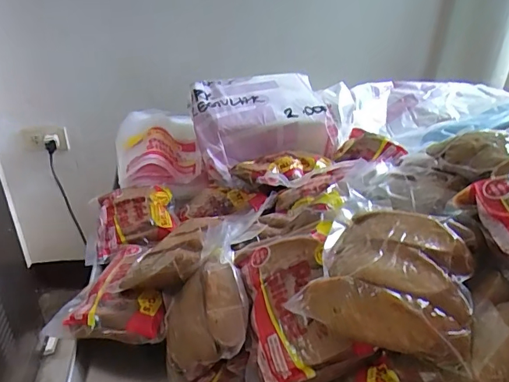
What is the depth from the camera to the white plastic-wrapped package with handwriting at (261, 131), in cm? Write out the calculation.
Edge pixels: (196, 138), (325, 104)
Physical size across the line of sight: about 21.9 cm
Size in pixels = sqrt((325 - 196)^2 + (138 - 104)^2) = 133 px
Focal length: about 460 px
Depth = focal length * physical size / size in pixels = 460 * 21.9 / 133 = 75.7 cm
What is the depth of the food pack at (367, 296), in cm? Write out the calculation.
Edge pixels: (284, 306), (470, 354)
Physical size across the line of sight: about 14.2 cm
Size in pixels = sqrt((470 - 284)^2 + (354 - 306)^2) = 192 px
Depth = focal length * physical size / size in pixels = 460 * 14.2 / 192 = 34.0 cm
